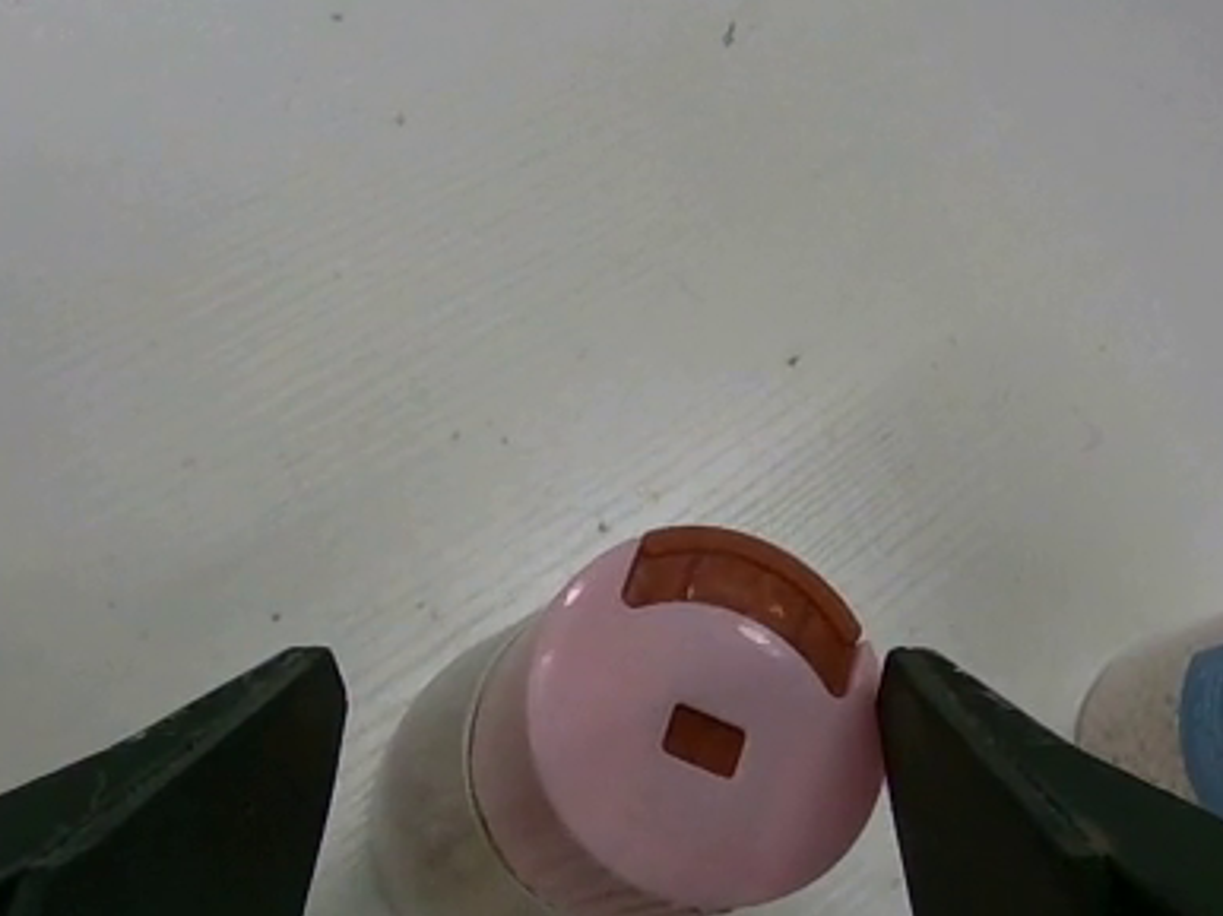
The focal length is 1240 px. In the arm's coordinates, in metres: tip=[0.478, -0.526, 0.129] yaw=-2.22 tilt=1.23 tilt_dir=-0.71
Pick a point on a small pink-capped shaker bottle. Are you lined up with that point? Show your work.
Small pink-capped shaker bottle: pixel (651, 759)
Spot straight below the gripper: (606, 678)
Offset right in the picture ≈ 0.003 m
Offset up in the picture ≈ -0.011 m
Picture right, in the arm's axes = (cos(yaw), sin(yaw)) = (cos(-2.22), sin(-2.22)) = (-0.605, -0.797)
Picture up, in the arm's axes = (-sin(yaw), cos(yaw)) = (0.797, -0.605)
Move = offset right * picture right + offset up * picture up = 0.003 * (-0.605, -0.797) + (-0.011) * (0.797, -0.605) = (-0.011, 0.004) m
New position = tip + move = (0.478, -0.526) + (-0.011, 0.004) = (0.467, -0.522) m
Distance to move = sqrt((-0.011)^2 + 0.004^2) = 0.012 m
Lined up (within 0.02 m)? 0.012 < 0.02, so yes
